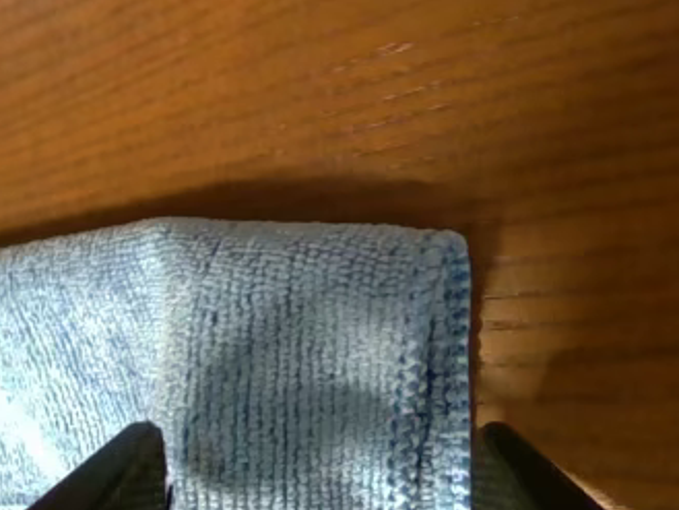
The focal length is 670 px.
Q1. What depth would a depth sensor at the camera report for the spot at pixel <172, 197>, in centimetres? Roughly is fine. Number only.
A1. 13

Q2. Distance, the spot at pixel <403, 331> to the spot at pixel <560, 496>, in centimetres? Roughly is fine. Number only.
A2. 3

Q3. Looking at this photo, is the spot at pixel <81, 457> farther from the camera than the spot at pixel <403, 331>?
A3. yep

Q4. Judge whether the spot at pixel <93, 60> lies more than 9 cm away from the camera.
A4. yep

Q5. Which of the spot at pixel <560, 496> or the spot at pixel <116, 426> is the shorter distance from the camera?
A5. spot at pixel <560, 496>

